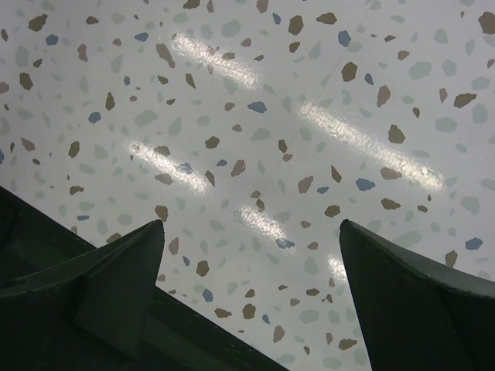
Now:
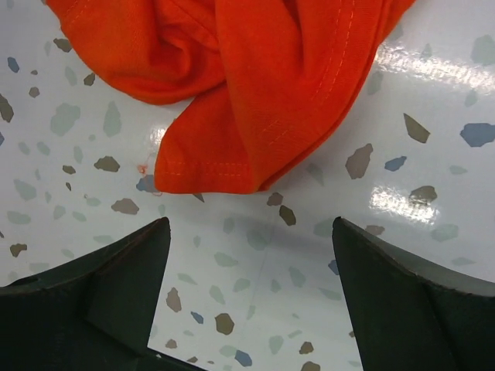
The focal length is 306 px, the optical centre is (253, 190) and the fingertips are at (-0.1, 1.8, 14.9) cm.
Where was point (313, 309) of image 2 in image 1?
[261, 267]
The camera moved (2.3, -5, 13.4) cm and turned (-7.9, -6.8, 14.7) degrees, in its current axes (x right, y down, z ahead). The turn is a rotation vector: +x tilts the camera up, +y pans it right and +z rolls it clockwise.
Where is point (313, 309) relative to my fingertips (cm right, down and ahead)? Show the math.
Match in image 1: (261, 267)
Lens distortion: small
With the camera's turn undone = (261, 267) rotated by (7.9, 6.8, -14.7) degrees = (310, 215)
Shift in y = 215 − 309 = -94 px
Pixels from centre = 215 − 190 = 25 px
Depth = (focal length × move down − pixels from centre × move ahead) ÷ shift = (306 × (-5) − 25 × 13.4) ÷ (-94) = (-1530 − 335) ÷ (-94) = -1865 ÷ (-94) = 19.8 cm
Right of the camera = (x − centre x) × depth ÷ focal length = (313 − 253) × 19.8 ÷ 306 = 3.9 cm
Down from the camera = (y − centre y) × depth ÷ focal length = (309 − 190) × 19.8 ÷ 306 = 7.7 cm
From the fingertips = (right, down, depth) − fingertips = (3.9, 7.7, 19.8) − (-0.1, 1.8, 14.9) = (4.0, 5.9, 4.9) cm
Between the fingers? no
